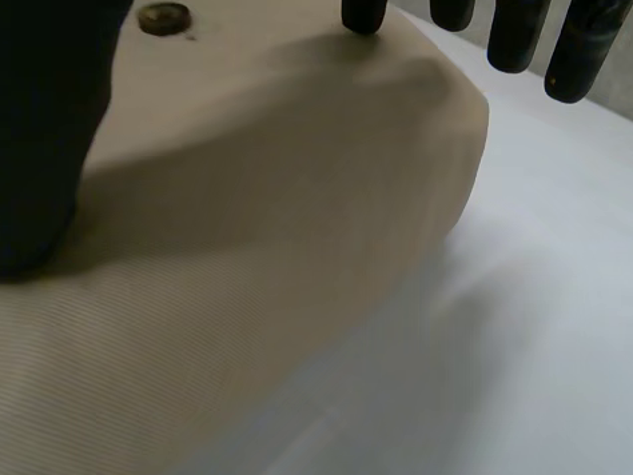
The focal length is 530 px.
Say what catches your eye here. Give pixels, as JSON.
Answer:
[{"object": "tan cloth", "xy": [259, 207]}]

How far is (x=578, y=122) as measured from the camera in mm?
474

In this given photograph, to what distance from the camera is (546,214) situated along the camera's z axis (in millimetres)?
298

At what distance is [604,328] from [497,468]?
0.102m

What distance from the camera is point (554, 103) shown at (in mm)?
508

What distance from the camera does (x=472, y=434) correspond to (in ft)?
0.541

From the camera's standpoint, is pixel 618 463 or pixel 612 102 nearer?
pixel 618 463

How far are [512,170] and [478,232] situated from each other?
9.6 centimetres

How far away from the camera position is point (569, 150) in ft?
1.308

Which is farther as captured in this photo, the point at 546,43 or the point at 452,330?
the point at 546,43

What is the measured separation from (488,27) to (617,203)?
37.3cm

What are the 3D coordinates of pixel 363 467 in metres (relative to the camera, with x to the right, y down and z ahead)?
(0.013, 0.064, 0.148)

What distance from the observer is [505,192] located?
0.305 meters

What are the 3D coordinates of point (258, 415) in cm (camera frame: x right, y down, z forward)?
(-1.7, 5.2, 15.6)

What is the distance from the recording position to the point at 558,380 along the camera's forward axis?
193mm

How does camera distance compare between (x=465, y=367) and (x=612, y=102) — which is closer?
(x=465, y=367)

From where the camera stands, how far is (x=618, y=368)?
0.673ft

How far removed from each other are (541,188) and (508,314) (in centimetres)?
13.9
